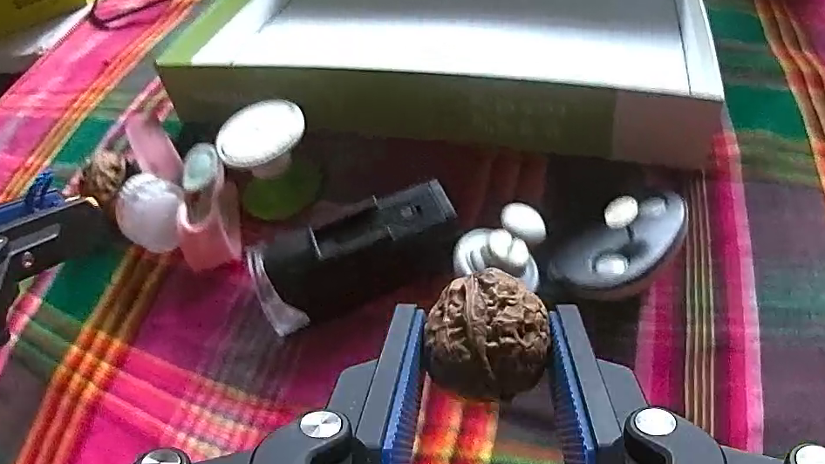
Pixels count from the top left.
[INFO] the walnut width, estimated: 2.7 cm
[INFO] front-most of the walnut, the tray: the walnut
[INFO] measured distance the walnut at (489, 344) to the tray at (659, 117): 11.0 cm
